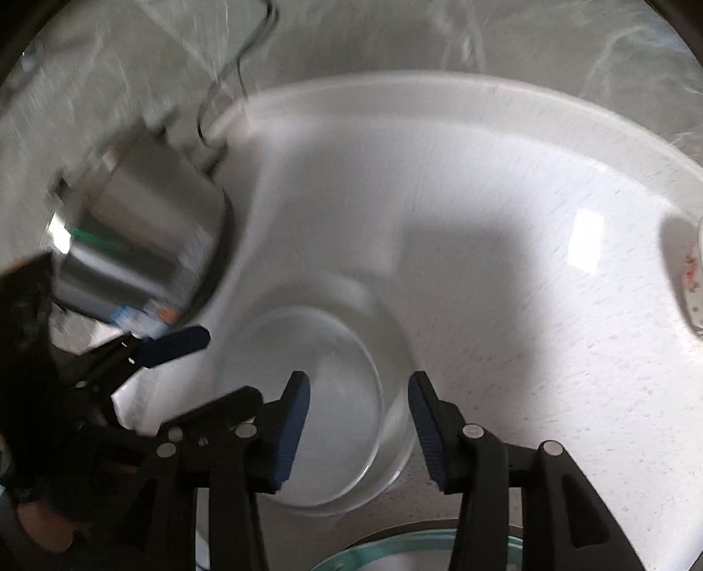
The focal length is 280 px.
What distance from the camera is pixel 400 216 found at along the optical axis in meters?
0.256

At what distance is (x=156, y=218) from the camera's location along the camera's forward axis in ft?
0.774

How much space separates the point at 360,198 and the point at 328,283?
99 mm

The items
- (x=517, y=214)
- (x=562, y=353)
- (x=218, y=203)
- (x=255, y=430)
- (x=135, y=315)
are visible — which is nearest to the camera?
(x=255, y=430)

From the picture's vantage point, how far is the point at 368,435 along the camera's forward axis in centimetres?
19.0

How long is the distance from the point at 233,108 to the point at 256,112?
0.058 metres

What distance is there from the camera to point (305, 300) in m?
0.258

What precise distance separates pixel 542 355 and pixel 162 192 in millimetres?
377

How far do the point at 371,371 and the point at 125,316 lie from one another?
28.5cm

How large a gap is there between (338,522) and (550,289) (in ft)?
0.823

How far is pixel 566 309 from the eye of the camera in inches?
6.54

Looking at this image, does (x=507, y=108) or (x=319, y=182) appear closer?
(x=507, y=108)

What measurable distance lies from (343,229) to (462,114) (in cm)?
20.3

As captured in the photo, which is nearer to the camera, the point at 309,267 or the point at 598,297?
the point at 598,297

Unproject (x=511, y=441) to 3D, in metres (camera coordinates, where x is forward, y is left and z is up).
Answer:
(0.149, -0.111, -0.106)

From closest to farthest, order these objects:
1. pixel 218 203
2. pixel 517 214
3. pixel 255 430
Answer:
pixel 255 430, pixel 517 214, pixel 218 203

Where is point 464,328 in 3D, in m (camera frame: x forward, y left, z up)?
(0.195, -0.084, -0.032)

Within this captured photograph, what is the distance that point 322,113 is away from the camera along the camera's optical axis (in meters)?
0.388

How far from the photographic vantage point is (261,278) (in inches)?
11.65

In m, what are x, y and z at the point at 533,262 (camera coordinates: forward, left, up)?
(0.190, -0.146, 0.021)

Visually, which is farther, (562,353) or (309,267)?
(309,267)

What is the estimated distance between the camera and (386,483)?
0.554 feet

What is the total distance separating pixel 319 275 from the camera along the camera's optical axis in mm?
264
